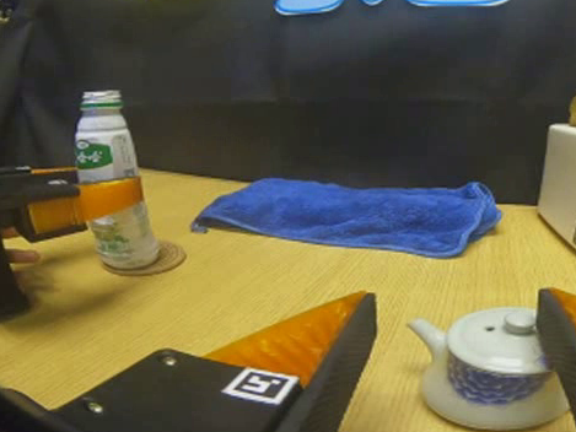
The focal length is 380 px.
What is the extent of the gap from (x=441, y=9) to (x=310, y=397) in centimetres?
51.7

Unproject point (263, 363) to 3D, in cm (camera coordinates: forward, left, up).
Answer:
(10.2, 1.2, -4.9)

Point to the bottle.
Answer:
(112,167)

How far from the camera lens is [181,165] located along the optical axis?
0.725 m

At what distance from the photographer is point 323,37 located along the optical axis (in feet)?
1.591

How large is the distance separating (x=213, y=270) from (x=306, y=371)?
0.822 feet

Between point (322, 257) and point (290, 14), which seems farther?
point (290, 14)

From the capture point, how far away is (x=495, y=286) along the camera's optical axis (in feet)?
0.881

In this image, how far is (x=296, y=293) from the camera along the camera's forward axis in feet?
0.955

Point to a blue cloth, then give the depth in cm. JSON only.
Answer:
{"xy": [348, 214], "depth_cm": 40.5}

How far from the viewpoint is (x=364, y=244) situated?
37.2 cm

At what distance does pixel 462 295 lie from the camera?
26.5 cm

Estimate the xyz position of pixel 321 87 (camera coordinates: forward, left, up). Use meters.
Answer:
(0.517, -0.040, 0.210)

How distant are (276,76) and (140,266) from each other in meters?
0.386

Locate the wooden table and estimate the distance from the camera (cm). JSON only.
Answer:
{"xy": [256, 281], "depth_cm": 31.3}

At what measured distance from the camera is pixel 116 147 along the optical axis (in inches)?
10.76

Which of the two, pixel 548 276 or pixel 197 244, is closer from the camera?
pixel 548 276

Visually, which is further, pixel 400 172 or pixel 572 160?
pixel 400 172

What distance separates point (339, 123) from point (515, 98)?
25.4cm

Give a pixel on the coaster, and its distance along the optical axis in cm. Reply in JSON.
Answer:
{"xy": [147, 263], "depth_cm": 32.6}

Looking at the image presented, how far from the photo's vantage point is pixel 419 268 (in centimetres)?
32.0
